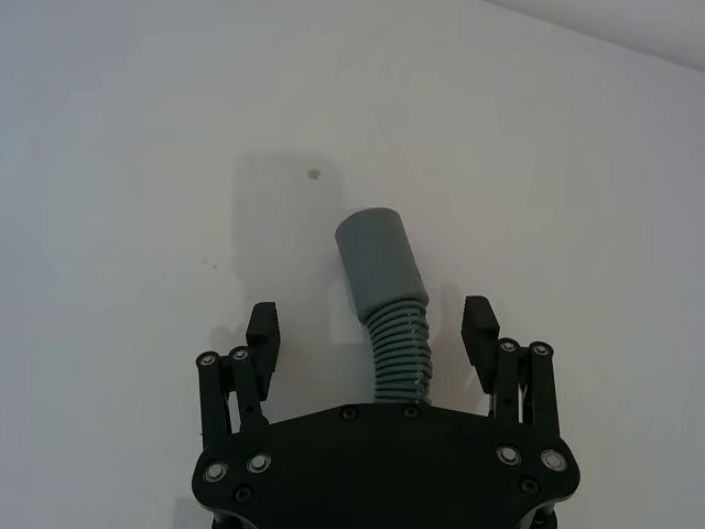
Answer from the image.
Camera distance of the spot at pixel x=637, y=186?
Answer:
roughly 20.4 centimetres
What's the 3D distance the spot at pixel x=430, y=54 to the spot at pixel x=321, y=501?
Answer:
roughly 21.8 centimetres
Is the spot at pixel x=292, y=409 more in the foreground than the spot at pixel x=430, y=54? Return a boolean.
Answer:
true
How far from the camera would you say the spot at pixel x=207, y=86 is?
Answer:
roughly 20.9 centimetres
